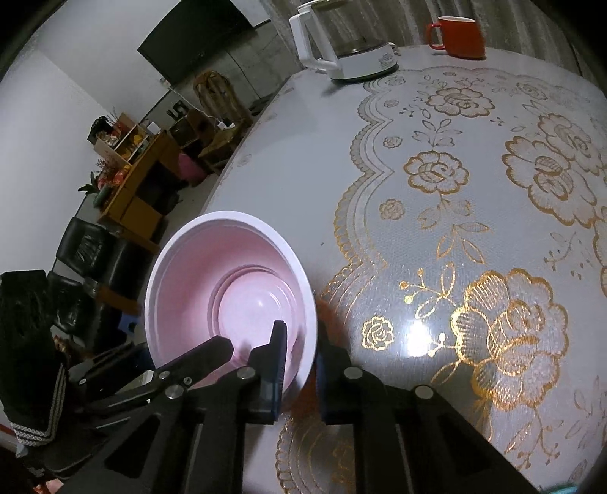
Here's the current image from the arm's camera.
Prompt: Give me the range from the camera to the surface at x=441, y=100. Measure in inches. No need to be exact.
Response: It's 7 in away.

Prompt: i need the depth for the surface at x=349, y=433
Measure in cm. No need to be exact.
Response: I'd say 11 cm.

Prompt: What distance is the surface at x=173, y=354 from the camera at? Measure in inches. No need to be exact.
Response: Roughly 5 in from the viewpoint.

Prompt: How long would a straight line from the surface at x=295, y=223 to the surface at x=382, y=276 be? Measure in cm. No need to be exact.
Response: Best guess: 9 cm.

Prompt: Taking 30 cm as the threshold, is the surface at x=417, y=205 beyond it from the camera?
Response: No.

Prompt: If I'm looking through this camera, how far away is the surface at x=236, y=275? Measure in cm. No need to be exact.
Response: It's about 16 cm away.

